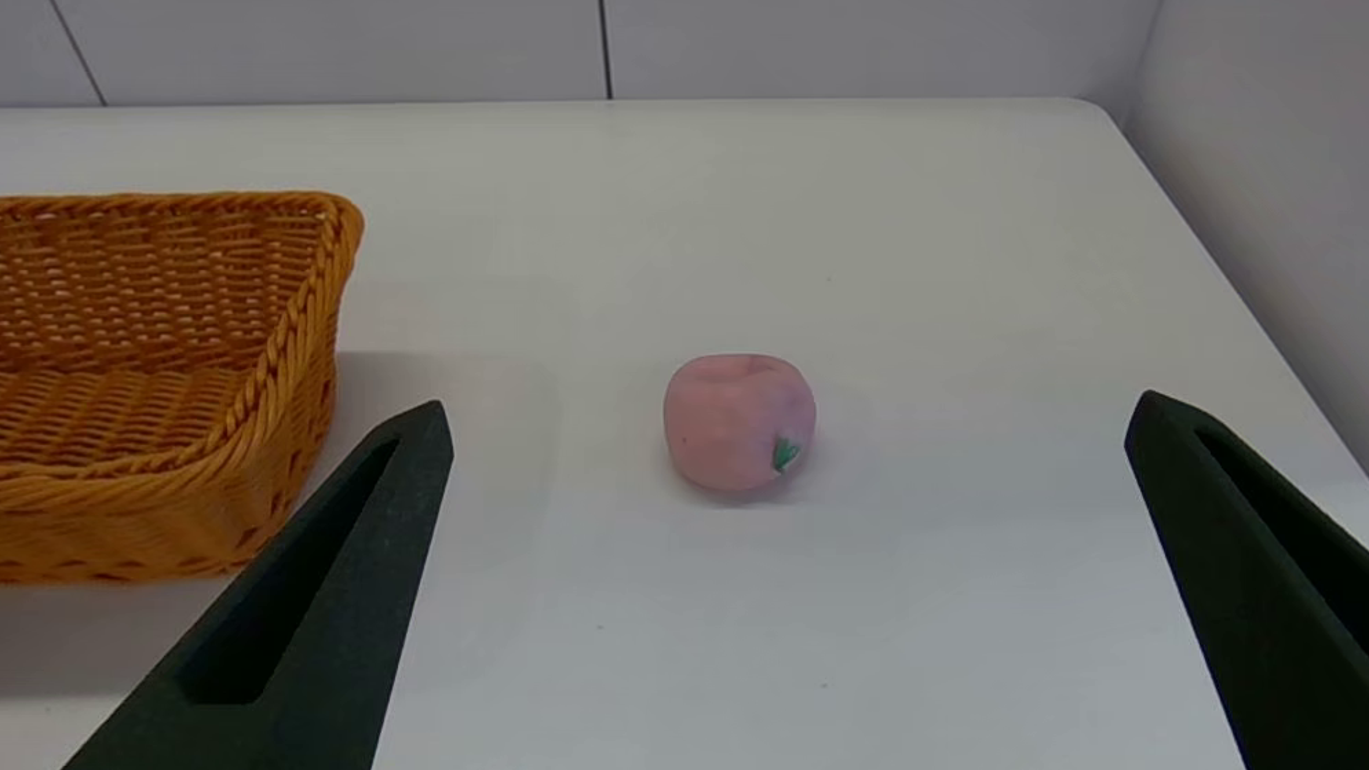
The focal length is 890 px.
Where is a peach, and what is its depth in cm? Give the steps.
Location: (738, 420)
Edges: (664, 427), (814, 427)
Apparent size = 814 - 664 = 150 px
Physical size ≈ 6.3 cm
Depth = focal length * physical size / apparent size = 890 * 6.3 / 150 = 37.4 cm
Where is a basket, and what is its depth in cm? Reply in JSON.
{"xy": [83, 376], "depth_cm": 45.6}
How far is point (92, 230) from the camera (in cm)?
41.8
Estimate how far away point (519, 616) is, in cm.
35.0
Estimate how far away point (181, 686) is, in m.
0.076
